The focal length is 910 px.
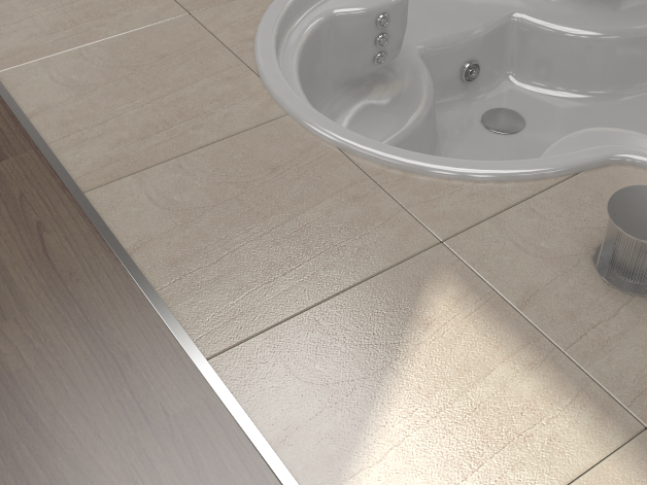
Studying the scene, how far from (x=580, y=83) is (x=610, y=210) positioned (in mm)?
1671

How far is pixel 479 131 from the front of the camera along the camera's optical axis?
2.99m

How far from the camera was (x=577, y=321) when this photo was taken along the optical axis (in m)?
1.54

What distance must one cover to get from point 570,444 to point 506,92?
1.99 meters

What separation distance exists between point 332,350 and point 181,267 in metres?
0.33

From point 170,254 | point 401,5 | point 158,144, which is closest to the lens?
point 170,254

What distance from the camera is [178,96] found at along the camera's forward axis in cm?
203

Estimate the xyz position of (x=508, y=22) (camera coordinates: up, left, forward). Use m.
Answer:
(0.75, -0.63, 3.08)

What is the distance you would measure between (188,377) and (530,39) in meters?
2.06

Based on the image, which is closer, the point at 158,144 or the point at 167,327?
the point at 167,327

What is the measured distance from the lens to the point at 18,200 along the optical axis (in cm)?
178

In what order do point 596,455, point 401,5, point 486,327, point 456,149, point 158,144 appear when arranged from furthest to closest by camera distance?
point 456,149 → point 401,5 → point 158,144 → point 486,327 → point 596,455

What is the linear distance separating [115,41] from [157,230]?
686 mm

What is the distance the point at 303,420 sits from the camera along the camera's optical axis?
141 centimetres

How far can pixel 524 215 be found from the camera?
5.70ft

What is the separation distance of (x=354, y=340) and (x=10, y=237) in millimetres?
674

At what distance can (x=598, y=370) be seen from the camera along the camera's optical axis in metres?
1.47

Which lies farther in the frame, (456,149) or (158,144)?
(456,149)

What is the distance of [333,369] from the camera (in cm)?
148

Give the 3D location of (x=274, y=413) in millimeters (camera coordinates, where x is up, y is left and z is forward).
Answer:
(-262, 74, 1417)

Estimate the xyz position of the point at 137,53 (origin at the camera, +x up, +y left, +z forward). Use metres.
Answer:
(0.45, 0.44, 2.16)

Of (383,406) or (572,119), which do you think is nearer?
(383,406)

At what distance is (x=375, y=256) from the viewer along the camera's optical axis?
5.45ft
